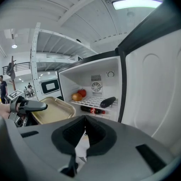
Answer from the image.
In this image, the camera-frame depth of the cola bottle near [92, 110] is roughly 466 millimeters.
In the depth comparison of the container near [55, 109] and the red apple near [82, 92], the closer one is the container.
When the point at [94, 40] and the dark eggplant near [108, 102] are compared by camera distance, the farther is the point at [94, 40].
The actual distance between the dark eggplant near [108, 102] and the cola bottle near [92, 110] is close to 227 millimeters.
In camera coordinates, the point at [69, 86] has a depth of 406 millimeters.
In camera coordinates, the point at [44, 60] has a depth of 399 millimeters.
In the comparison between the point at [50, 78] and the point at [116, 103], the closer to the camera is the point at [116, 103].
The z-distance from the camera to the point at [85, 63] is 216 millimeters.
